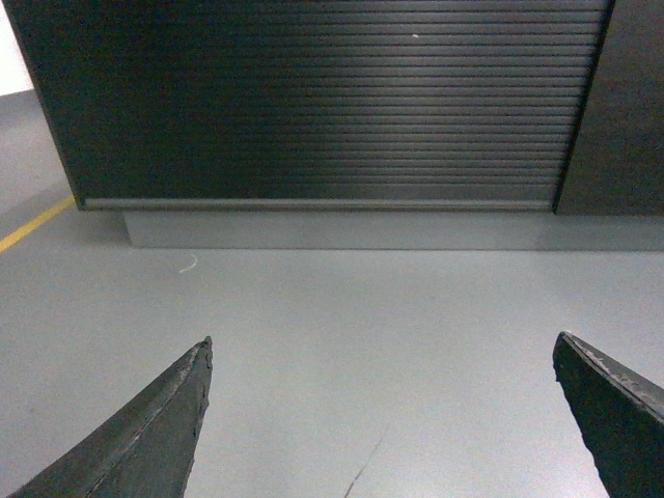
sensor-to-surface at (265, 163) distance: 109 cm
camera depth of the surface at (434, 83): 98 cm
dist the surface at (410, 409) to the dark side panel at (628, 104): 88 cm
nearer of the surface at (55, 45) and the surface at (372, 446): The surface at (372, 446)
